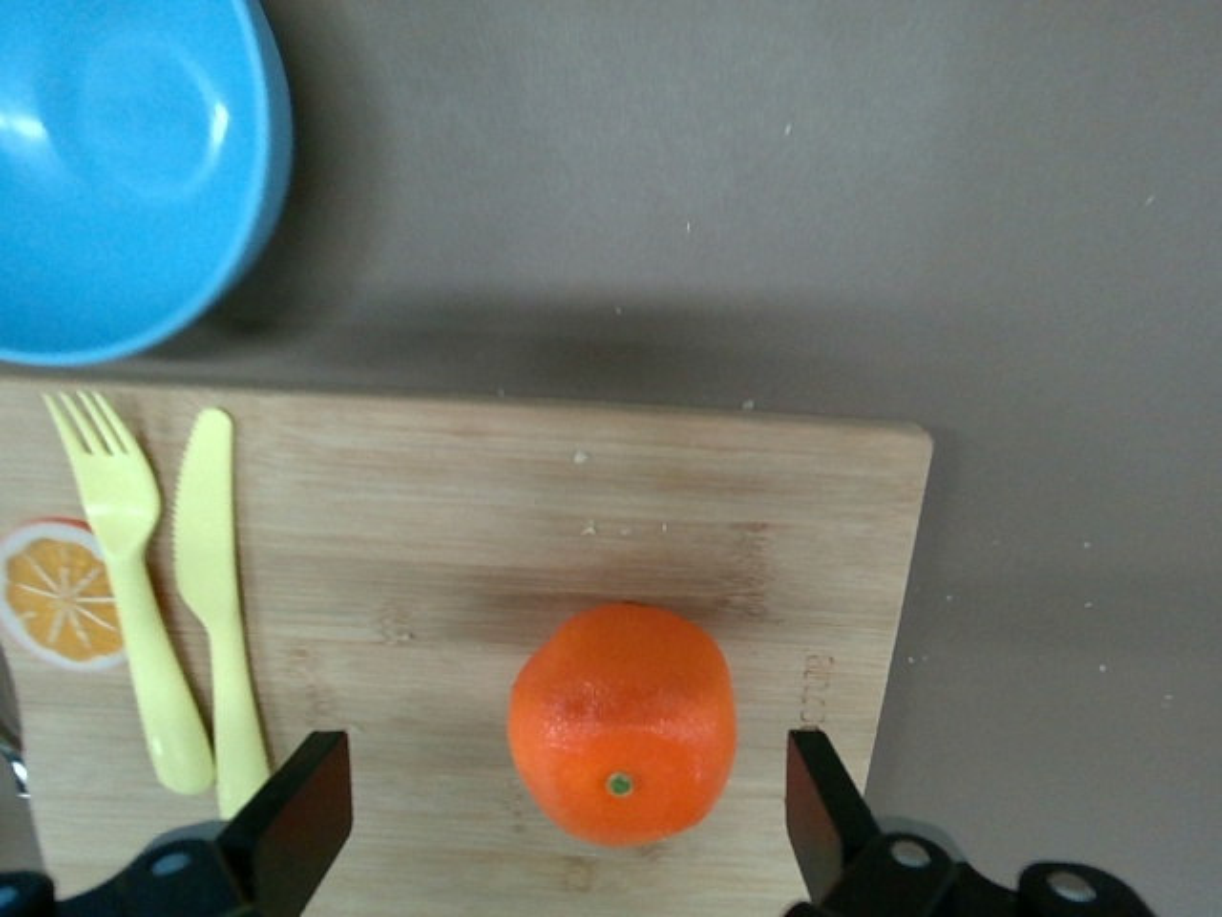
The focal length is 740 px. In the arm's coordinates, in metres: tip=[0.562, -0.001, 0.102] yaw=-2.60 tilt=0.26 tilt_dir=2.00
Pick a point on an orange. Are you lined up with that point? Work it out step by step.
Orange: pixel (621, 705)
Spot straight below the gripper: (594, 554)
Error right in the image ≈ 0.010 m
Error up in the image ≈ -0.025 m
Image right, in the arm's axes = (cos(yaw), sin(yaw)) = (cos(-2.60), sin(-2.60)) = (-0.857, -0.516)
Image up, in the arm's axes = (-sin(yaw), cos(yaw)) = (0.516, -0.857)
Move = error right × image right + error up × image up = 0.010 × (-0.857, -0.516) + (-0.025) × (0.516, -0.857) = (-0.021, 0.016) m
Goal = tip + move = (0.562, -0.001) + (-0.021, 0.016) = (0.541, 0.015) m
Distance to move = √((-0.021)² + 0.016²) = 0.026 m
Lined up (within 0.02 m)? 0.026 ≥ 0.02, so no
